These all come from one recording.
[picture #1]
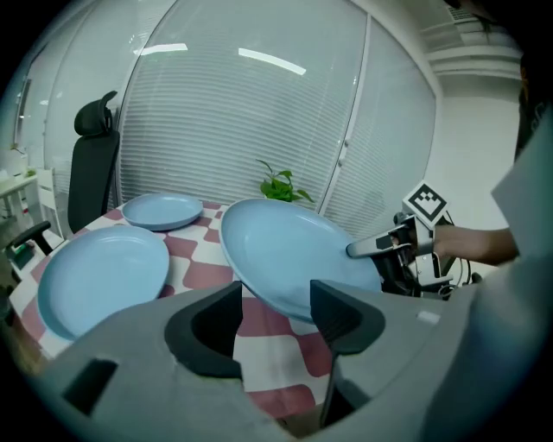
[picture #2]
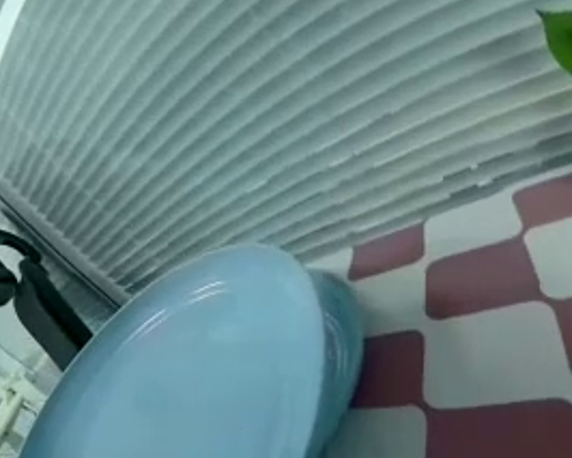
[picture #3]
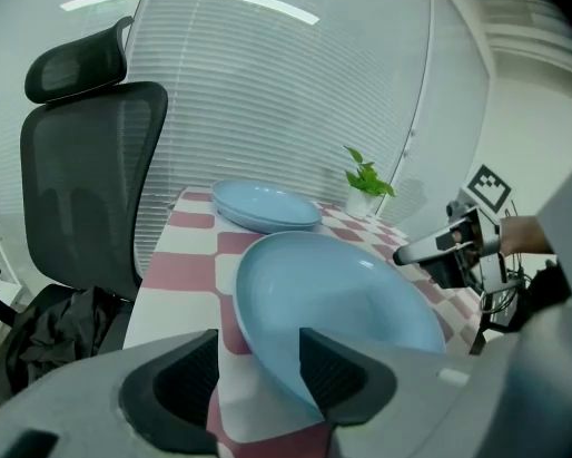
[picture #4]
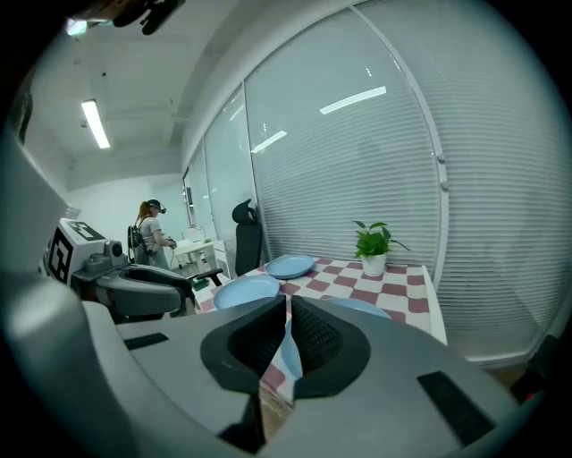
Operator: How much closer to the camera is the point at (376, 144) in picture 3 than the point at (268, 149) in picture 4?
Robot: 0.220 m
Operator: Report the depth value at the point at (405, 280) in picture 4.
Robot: approximately 0.378 m
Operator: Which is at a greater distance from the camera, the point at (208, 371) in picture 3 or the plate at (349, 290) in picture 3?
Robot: the plate at (349, 290) in picture 3
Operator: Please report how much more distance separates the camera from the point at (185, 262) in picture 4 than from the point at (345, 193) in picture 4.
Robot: approximately 1.650 m
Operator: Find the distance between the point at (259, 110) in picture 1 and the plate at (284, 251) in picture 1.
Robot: approximately 0.587 m
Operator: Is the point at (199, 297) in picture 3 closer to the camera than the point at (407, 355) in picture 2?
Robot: yes
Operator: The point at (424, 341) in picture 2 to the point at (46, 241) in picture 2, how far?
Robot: approximately 0.667 m
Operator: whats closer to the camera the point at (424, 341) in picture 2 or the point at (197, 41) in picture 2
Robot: the point at (424, 341) in picture 2
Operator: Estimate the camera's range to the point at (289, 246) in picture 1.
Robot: approximately 0.173 m
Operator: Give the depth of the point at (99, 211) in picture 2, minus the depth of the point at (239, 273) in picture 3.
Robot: 0.351 m
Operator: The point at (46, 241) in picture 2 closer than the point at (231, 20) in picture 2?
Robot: no
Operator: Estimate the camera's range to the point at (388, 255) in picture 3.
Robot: approximately 0.397 m
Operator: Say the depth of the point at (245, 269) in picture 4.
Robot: approximately 0.994 m
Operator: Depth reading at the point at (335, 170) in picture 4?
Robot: approximately 0.643 m
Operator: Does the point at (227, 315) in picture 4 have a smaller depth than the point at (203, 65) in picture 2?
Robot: yes
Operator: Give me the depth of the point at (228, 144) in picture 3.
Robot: approximately 0.478 m
